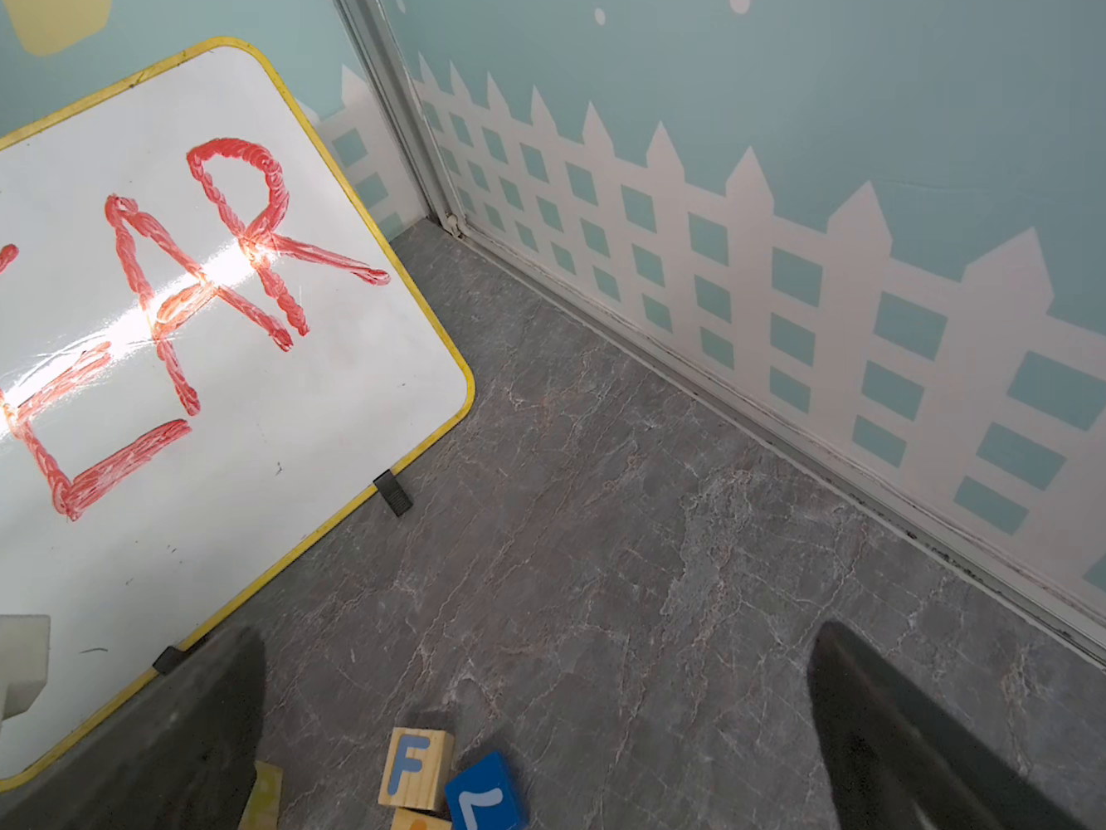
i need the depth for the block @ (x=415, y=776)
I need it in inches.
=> 10.9
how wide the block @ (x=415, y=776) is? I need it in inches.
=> 1.3
